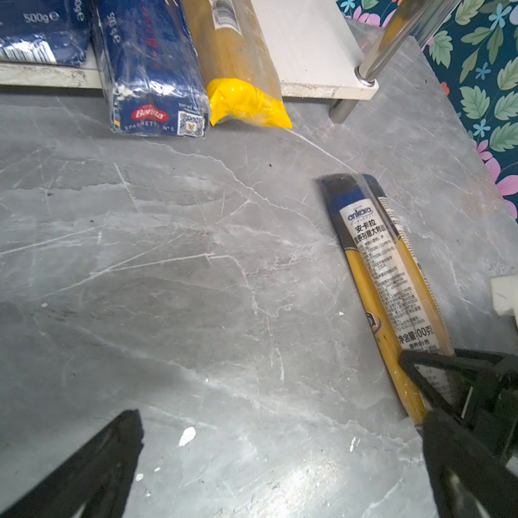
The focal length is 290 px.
| the yellow bag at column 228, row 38 in-plane gripper correction | left 4.1 cm and up 13.3 cm |
| the yellow bag forward offset from the fingertips along the gripper's pointing direction | 21.7 cm |
